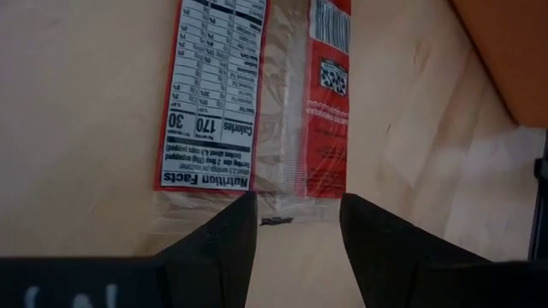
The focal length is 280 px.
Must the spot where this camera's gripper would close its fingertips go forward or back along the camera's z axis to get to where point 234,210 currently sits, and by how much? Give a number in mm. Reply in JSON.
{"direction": "back", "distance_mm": 25}

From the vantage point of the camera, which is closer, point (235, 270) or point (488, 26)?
point (235, 270)

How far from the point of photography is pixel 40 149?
3.84 inches

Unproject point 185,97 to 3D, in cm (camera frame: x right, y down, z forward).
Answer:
(-3.9, -2.6, 12.0)

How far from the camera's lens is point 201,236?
0.067 meters

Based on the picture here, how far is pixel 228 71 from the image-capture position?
0.129 m

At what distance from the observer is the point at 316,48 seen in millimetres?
148

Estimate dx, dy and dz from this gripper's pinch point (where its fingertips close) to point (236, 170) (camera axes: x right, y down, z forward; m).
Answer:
(-0.028, -0.013, 0.016)

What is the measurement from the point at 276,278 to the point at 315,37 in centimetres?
12.8

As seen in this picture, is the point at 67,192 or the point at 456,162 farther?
the point at 456,162

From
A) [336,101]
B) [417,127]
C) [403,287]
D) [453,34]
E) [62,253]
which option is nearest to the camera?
[403,287]

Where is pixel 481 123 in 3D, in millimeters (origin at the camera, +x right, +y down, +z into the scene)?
(212, -34, 283)

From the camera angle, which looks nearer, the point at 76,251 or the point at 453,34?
the point at 76,251

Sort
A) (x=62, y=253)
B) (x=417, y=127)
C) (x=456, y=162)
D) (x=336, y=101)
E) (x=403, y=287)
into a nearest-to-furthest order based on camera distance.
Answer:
(x=403, y=287) < (x=62, y=253) < (x=336, y=101) < (x=417, y=127) < (x=456, y=162)

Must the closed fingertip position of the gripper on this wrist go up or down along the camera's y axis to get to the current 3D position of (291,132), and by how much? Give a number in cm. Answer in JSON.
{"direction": "up", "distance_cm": 3.1}

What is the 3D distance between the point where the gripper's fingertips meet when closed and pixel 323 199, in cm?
3.7

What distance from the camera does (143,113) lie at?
0.383 feet

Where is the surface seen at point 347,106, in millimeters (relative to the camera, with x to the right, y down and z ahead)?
(41, -29, 159)

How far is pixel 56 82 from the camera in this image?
0.335ft

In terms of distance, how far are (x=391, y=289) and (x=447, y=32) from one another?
0.947 feet

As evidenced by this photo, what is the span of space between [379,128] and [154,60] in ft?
0.488

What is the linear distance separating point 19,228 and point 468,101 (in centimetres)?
34.1

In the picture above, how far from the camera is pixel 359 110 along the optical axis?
187 millimetres

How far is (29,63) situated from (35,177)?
0.041 meters

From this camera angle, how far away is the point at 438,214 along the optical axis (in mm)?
223

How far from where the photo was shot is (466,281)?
0.046m
